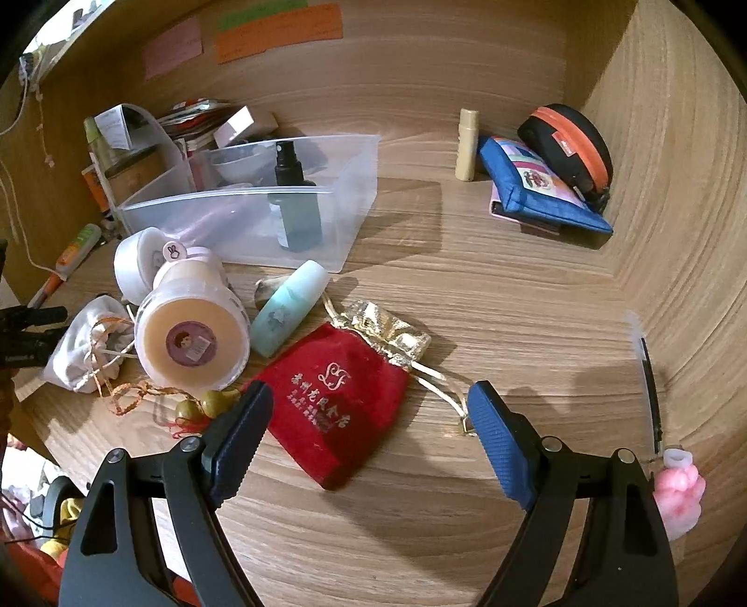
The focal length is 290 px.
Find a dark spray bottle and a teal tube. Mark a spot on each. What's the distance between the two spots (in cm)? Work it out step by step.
Dark spray bottle: pixel (293, 205), depth ~ 18.0 cm
Teal tube: pixel (287, 313), depth ~ 17.4 cm
Difference across the image ~ 7.2 cm
Depth difference = 18.0 - 17.4 = 0.6 cm
Distance = sqrt(difference across the image**2 + depth difference**2) = sqrt(7.2**2 + 0.6**2) = 7.2 cm
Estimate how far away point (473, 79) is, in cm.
27.9
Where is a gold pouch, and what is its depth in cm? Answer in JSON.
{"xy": [383, 329], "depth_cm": 15.7}
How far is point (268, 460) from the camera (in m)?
0.124
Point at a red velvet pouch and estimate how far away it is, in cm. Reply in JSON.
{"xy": [334, 401], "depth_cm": 13.5}
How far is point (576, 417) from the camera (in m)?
0.127
